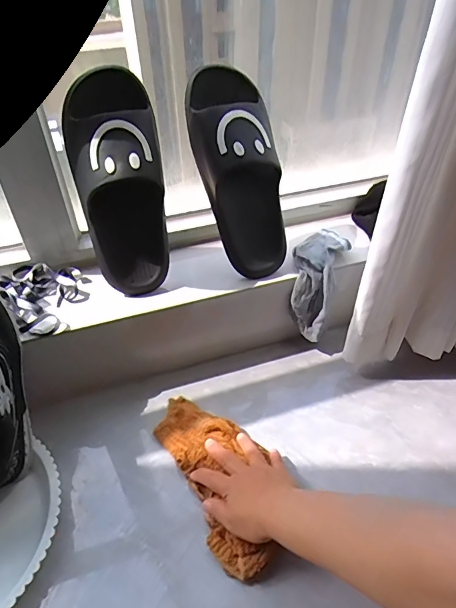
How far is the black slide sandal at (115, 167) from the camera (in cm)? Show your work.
Endpoints: (98, 66), (137, 295)
Real span ≈ 29.4 cm
Apparent span = √((137 − 98)² + (295 − 66)²) = 232 px
Focal length ≈ 440 px
Distance from the camera = focal length × real span ÷ apparent span = 440 × 29.4 ÷ 232 = 55.8 cm
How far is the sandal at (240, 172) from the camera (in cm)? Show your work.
Endpoints: (213, 65), (266, 277)
Real span ≈ 29.0 cm
Apparent span = √((266 − 213)² + (277 − 65)²) = 219 px
Distance from the camera = focal length × real span ÷ apparent span = 440 × 29.0 ÷ 219 = 58.3 cm
